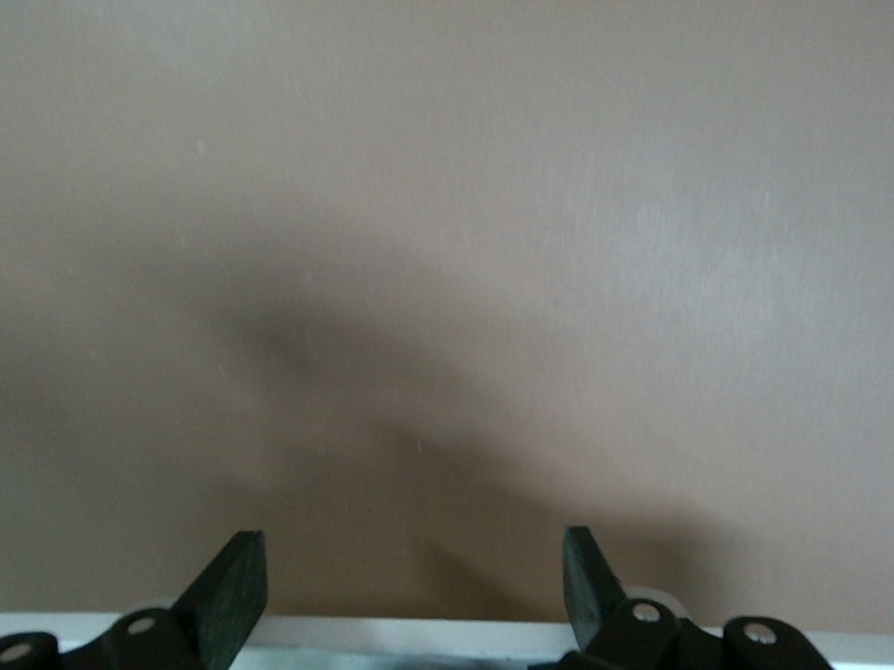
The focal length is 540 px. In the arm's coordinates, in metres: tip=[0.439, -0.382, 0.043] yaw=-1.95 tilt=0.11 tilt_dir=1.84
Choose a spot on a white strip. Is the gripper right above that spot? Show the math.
White strip: at (419, 637)
Spot straight below the gripper: (436, 480)
Gap right in the picture ≈ 0.004 m
Gap up in the picture ≈ -0.011 m
Picture right, in the arm's axes = (cos(yaw), sin(yaw)) = (cos(-1.95), sin(-1.95)) = (-0.370, -0.929)
Picture up, in the arm's axes = (-sin(yaw), cos(yaw)) = (0.929, -0.370)
Move = gap right · picture right + gap up · picture up = 0.004 · (-0.370, -0.929) + (-0.011) · (0.929, -0.370) = (-0.012, 0.000) m
New position = tip + move = (0.439, -0.382) + (-0.012, 0.000) = (0.427, -0.382) m
Distance to move = √((-0.012)² + 0.000²) = 0.012 m
Lined up (within 0.02 m)? 0.012 < 0.02, so yes
